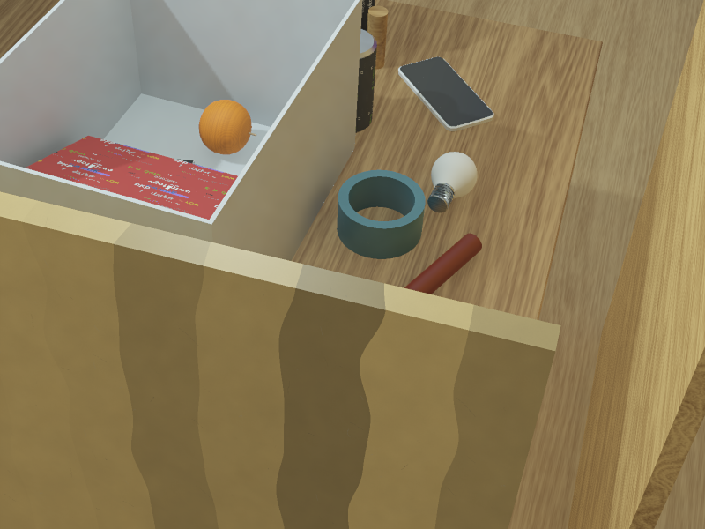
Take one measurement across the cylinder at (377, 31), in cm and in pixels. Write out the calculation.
True span: about 8.7 cm
Endpoints: (377, 6), (377, 69)
Span in the image = 69 - 6 = 63 px
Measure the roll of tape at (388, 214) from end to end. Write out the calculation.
True span: about 9.6 cm
Endpoints: (338, 212), (423, 216)
Span in the image = sqrt((423 - 338)^2 + (216 - 212)^2) = 85 px
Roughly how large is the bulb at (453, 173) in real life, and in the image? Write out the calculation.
True span: about 6.2 cm
Endpoints: (450, 202), (457, 152)
Span in the image = sqrt((457 - 450)^2 + (202 - 152)^2) = 50 px
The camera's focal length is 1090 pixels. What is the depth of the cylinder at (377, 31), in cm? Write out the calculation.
Distance = focal length * true span / span in the image = 1090 * 8.7 / 63 = 150.5 cm
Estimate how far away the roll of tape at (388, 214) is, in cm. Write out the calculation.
Distance = focal length * true span / span in the image = 1090 * 9.6 / 85 = 123.1 cm
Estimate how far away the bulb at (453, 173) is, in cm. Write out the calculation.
Distance = focal length * true span / span in the image = 1090 * 6.2 / 50 = 135.2 cm
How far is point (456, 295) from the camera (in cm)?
120.6
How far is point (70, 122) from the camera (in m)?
1.274
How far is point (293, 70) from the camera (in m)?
1.320
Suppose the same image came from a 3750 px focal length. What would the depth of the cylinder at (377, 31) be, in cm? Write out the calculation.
Distance = focal length * true span / span in the image = 3750 * 8.7 / 63 = 517.9 cm
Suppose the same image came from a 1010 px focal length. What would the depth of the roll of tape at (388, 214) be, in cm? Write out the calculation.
Distance = focal length * true span / span in the image = 1010 * 9.6 / 85 = 114.1 cm
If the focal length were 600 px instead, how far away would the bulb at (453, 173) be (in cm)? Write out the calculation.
Distance = focal length * true span / span in the image = 600 * 6.2 / 50 = 74.4 cm
